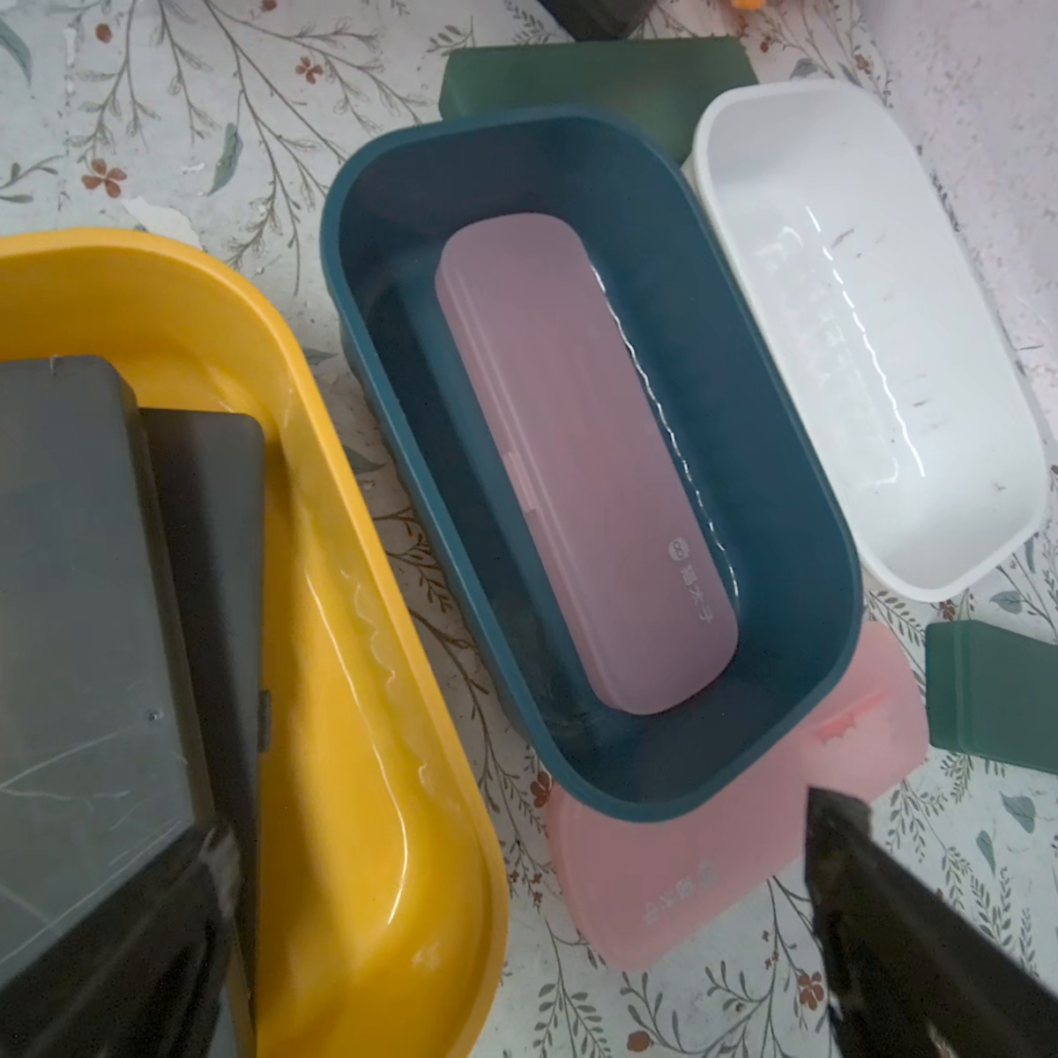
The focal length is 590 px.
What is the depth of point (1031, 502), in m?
0.315
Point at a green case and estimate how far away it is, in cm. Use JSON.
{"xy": [1037, 707], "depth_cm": 34.5}
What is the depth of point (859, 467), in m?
0.358
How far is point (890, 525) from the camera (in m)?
0.353
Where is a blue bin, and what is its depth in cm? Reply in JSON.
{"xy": [572, 163], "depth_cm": 26.5}
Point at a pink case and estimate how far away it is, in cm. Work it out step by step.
Location: (549, 361)
Opposite edges: (491, 218), (682, 700)
Span in pixels = √((682 − 491)² + (700 − 218)²) = 518 px
Physical span ≈ 21.8 cm
Depth = focal length × physical span ÷ span in pixels = 590 × 21.8 ÷ 518 = 24.8 cm
